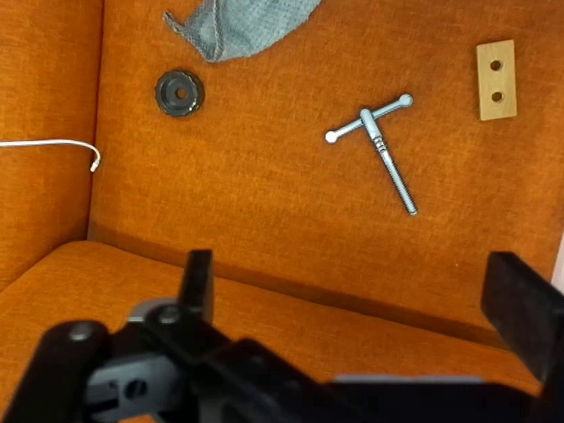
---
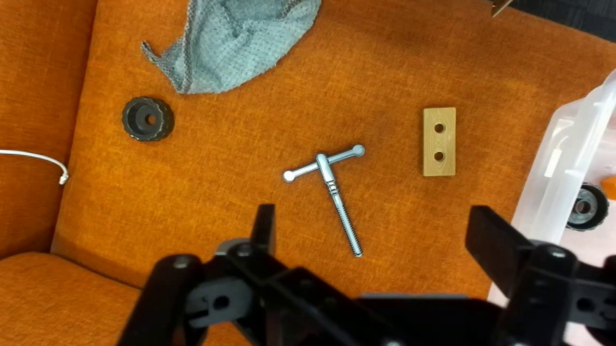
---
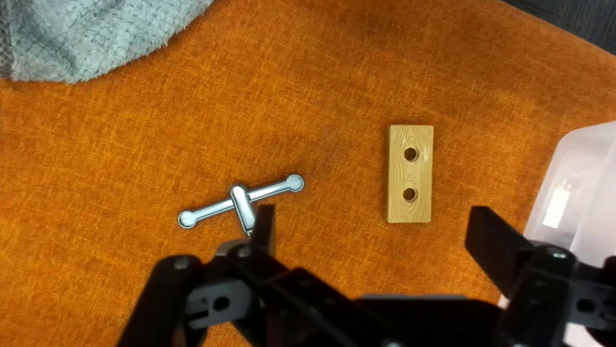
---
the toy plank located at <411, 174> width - 1.6 inches.
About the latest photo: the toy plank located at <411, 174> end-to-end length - 3.5 inches.
